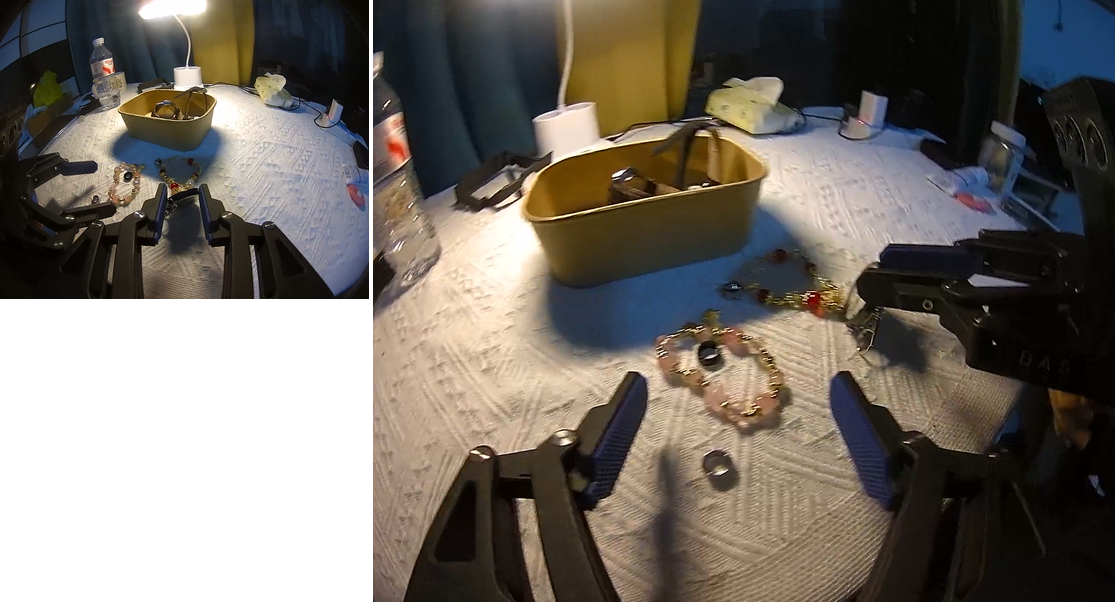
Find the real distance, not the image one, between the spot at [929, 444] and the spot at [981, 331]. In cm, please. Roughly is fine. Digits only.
4
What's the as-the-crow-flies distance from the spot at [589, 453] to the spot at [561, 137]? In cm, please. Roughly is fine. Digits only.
41
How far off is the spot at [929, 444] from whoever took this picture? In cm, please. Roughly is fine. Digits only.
7
